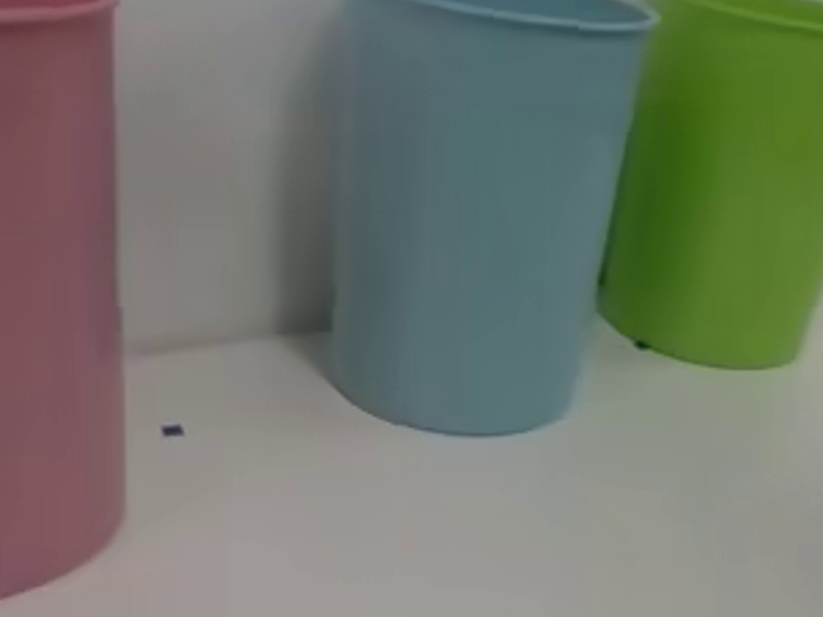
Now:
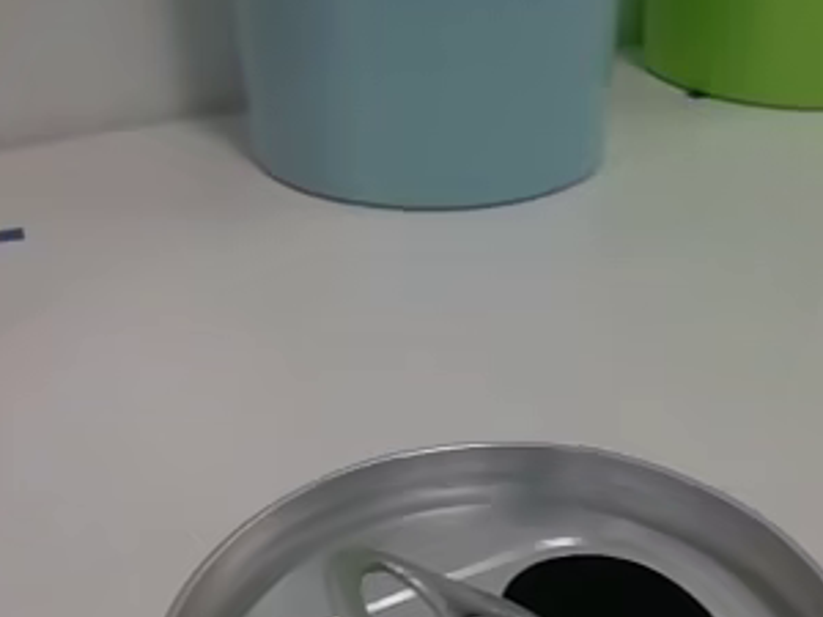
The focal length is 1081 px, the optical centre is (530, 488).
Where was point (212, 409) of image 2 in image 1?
[333, 577]
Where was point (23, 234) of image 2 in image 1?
[182, 430]
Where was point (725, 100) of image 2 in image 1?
[662, 353]
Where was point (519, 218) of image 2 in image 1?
[517, 445]
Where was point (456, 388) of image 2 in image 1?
[482, 573]
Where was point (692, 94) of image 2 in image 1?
[639, 345]
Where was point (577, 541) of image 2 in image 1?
out of view
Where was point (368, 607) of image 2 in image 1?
out of view
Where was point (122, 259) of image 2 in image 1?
[255, 457]
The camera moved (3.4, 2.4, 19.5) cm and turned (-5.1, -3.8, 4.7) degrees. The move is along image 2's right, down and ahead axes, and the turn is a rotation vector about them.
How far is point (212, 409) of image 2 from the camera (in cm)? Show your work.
Same point in image 1: (333, 577)
Lens distortion: small
With the camera's turn undone = (333, 577) rotated by (5.1, 3.8, -4.7) degrees = (411, 493)
Parallax in x = 411 - 212 = 199 px
Pixels from centre = 411 - 530 = -119 px
Depth = (focal length * move right - pixels from centre * move ahead) / parallax = (1081 * 3.4 - (-119) * 19.5) / 199 = (3675.4 - (-2320.5)) / 199 = 5995.9 / 199 = 30.1 cm
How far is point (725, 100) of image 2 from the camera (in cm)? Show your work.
Same point in image 1: (662, 353)
Lens distortion: small
With the camera's turn undone = (662, 353) rotated by (5.1, 3.8, -4.7) degrees = (722, 238)
Parallax in y = 238 - 100 = 138 px
Pixels from centre = 238 - 488 = -250 px
Depth = (focal length * move down - pixels from centre * move ahead) / parallax = (1081 * 2.4 - (-250) * 19.5) / 138 = (2594.4 - (-4875)) / 138 = 7469.4 / 138 = 54.1 cm
